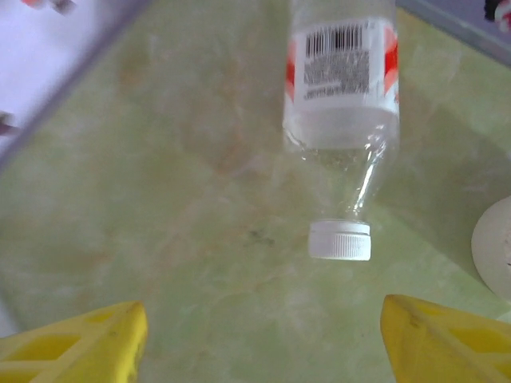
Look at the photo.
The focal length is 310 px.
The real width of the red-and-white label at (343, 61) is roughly 5.4 centimeters.
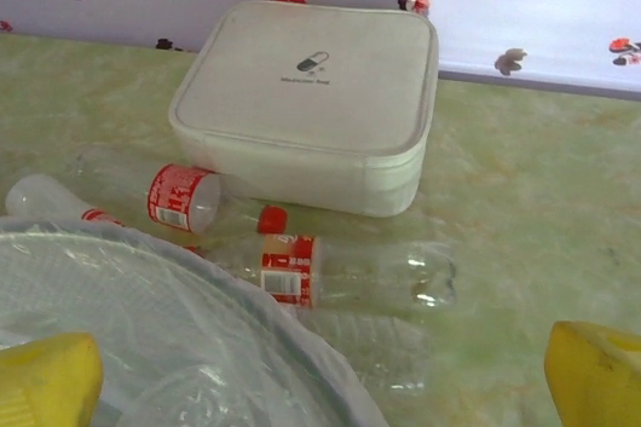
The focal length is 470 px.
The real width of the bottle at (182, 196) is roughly 5.8 centimeters.
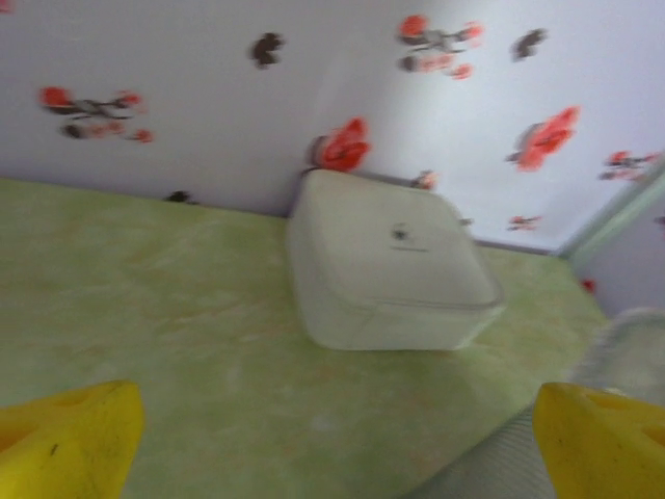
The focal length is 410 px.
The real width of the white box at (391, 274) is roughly 26.6 centimeters.
